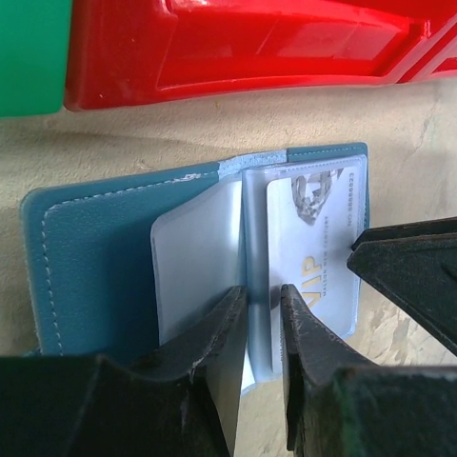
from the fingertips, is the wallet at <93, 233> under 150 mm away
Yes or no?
Yes.
